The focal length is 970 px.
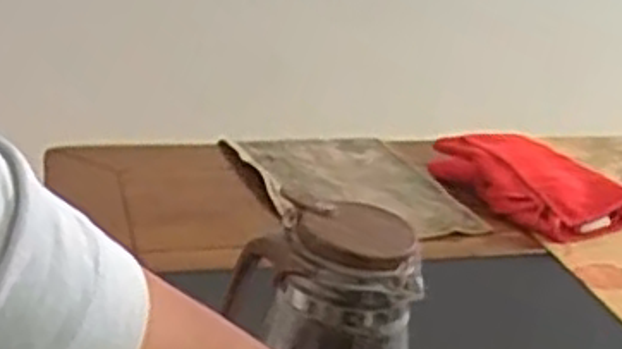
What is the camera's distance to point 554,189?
2.911 feet

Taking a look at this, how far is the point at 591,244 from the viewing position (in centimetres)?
85.8

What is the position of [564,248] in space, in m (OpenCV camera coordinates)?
(0.224, 0.065, 0.849)

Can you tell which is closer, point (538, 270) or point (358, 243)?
point (358, 243)

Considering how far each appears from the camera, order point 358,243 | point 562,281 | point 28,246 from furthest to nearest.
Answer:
point 562,281 → point 358,243 → point 28,246

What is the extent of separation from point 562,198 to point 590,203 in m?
0.026

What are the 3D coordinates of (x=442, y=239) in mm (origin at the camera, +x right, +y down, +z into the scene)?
(118, 59, 864)

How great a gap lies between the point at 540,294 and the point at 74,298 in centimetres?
58.5

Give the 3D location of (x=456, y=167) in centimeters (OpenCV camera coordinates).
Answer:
(14.6, -0.7, 96.7)

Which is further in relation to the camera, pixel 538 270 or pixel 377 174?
pixel 377 174

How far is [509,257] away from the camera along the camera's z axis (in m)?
0.854

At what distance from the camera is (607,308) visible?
77.7 cm

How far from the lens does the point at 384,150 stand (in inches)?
41.62

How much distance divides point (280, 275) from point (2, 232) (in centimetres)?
30.1

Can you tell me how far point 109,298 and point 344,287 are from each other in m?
0.238

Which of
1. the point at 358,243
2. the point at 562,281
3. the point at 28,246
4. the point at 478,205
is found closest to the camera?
the point at 28,246

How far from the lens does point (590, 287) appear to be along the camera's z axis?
2.624 ft

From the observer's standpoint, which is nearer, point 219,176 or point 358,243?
point 358,243

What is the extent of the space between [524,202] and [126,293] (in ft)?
2.063

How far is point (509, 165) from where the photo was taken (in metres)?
0.920

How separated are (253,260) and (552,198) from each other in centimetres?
38.0

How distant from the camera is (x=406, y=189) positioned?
946 millimetres

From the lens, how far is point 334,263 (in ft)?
1.754
